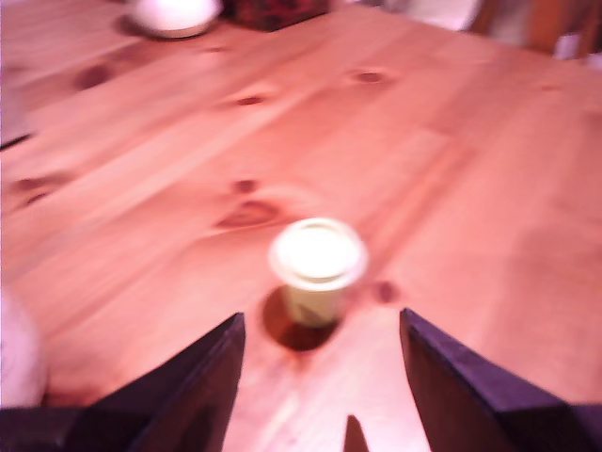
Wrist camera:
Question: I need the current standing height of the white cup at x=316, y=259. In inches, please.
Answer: 1.7

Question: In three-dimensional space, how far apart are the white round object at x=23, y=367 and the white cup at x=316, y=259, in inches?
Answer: 4.3

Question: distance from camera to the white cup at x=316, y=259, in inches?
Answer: 6.7

